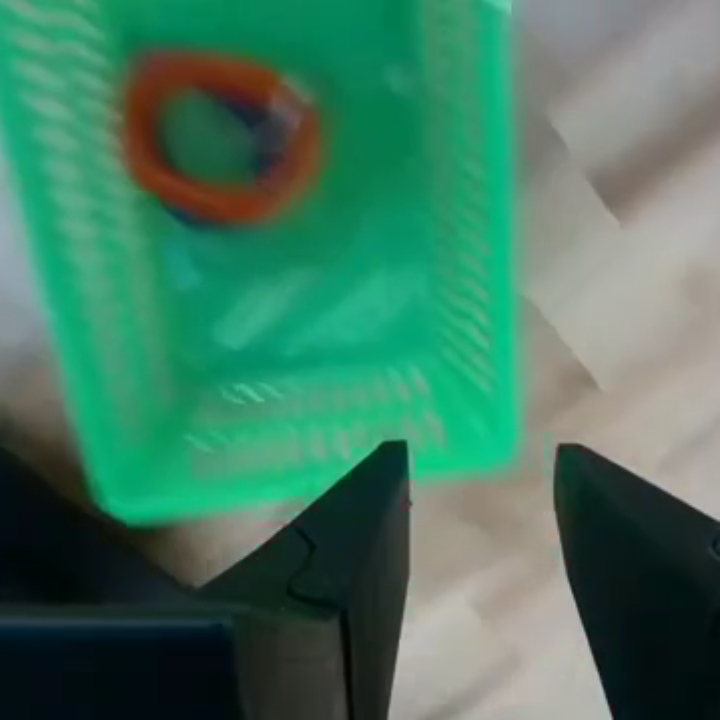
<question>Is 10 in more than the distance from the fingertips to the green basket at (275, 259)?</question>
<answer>Yes.</answer>
